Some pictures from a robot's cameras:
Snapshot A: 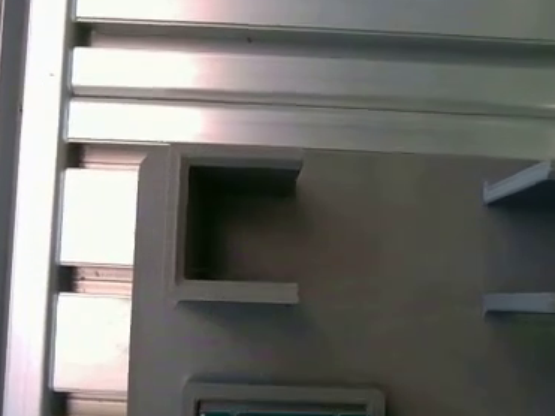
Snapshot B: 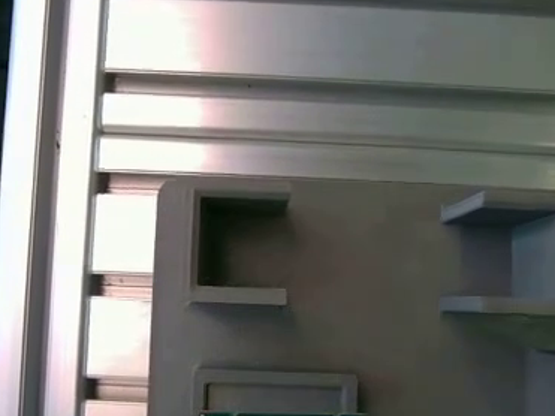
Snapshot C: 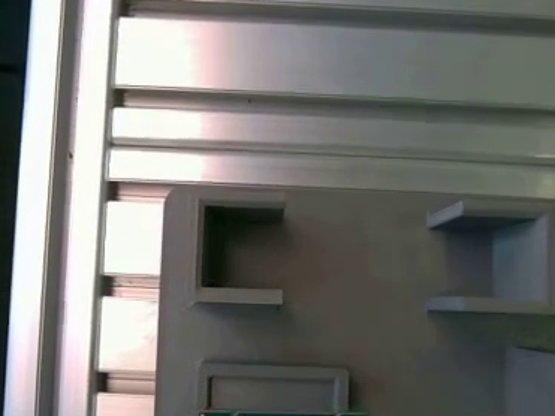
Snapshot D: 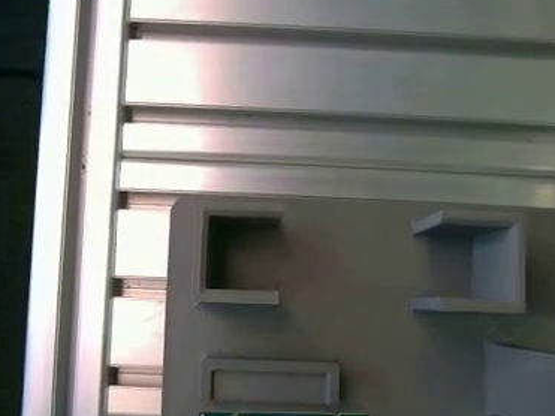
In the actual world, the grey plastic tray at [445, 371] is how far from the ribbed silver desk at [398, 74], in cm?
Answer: approx. 13.8 centimeters
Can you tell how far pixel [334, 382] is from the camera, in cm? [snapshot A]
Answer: approx. 17.8 centimeters
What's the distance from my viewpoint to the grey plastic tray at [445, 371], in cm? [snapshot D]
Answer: approx. 25.9 centimeters
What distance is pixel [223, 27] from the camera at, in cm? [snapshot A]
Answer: approx. 19.8 centimeters
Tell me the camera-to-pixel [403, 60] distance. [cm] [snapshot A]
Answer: approx. 20.2 centimeters
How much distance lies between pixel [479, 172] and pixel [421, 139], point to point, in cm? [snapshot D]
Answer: approx. 3.1 centimeters
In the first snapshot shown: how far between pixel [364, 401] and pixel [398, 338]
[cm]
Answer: approx. 2.4 centimeters
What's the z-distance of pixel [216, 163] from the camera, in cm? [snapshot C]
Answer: approx. 25.3 centimeters
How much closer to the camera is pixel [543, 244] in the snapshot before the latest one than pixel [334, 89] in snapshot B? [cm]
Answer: 3.4 centimeters
